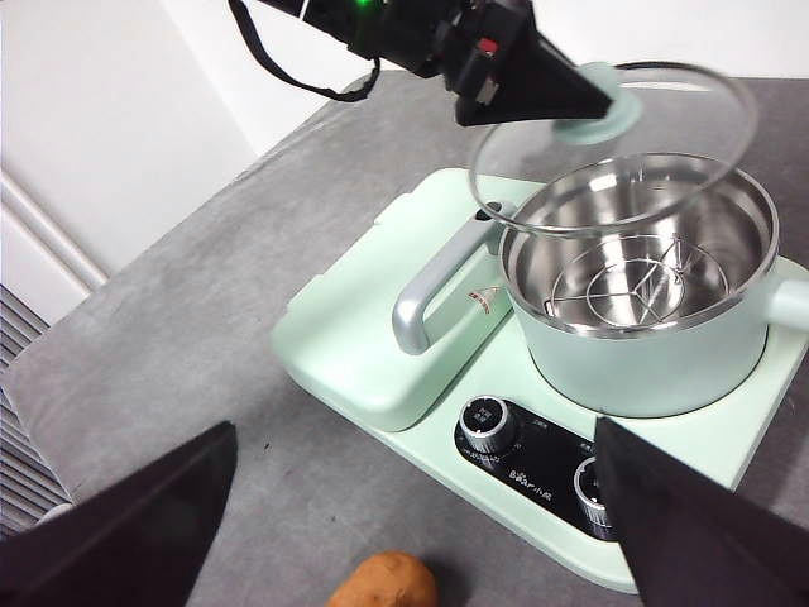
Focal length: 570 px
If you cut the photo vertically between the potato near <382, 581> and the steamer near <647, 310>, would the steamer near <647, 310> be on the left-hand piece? no
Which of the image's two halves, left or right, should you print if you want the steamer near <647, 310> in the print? right
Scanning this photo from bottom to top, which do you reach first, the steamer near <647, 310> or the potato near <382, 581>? the potato
